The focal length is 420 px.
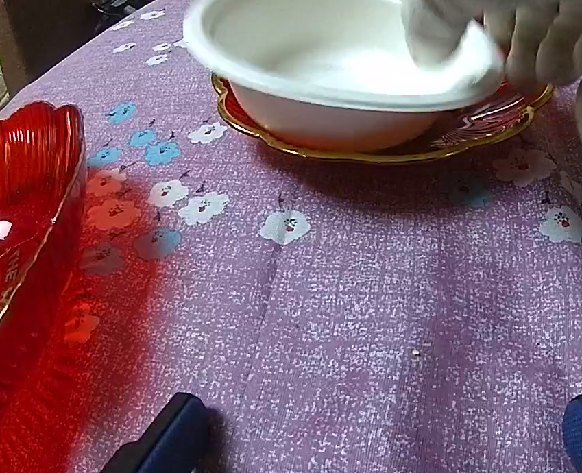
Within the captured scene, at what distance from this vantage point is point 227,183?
0.18m

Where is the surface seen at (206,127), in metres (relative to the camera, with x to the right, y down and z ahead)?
(-0.047, -0.059, 0.220)

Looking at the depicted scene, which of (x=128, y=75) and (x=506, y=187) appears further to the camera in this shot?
(x=128, y=75)

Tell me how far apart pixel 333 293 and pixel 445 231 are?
4.6cm

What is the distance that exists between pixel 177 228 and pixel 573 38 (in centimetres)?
17.1

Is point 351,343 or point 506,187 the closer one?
point 351,343

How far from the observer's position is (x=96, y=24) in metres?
1.16

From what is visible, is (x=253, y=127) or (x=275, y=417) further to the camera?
(x=253, y=127)

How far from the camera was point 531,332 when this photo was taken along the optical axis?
111 millimetres

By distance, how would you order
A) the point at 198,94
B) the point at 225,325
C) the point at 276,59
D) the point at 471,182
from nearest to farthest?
1. the point at 225,325
2. the point at 471,182
3. the point at 276,59
4. the point at 198,94

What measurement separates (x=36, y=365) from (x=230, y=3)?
171mm

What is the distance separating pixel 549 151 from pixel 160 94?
231mm

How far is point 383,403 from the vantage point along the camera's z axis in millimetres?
108

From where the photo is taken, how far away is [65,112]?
0.18 m

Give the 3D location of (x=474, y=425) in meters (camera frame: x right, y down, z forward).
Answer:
(0.048, 0.051, 0.097)

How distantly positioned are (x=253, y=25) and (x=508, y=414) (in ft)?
0.63

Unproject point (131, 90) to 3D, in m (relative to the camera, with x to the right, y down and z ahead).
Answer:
(-0.118, -0.104, 0.275)

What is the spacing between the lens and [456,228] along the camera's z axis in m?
0.14

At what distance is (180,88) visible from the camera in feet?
0.85

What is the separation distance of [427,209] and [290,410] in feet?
0.29

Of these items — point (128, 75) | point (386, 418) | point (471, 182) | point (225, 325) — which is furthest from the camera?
point (128, 75)

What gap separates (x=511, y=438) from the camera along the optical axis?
0.09 m

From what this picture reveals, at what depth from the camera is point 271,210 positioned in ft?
0.54
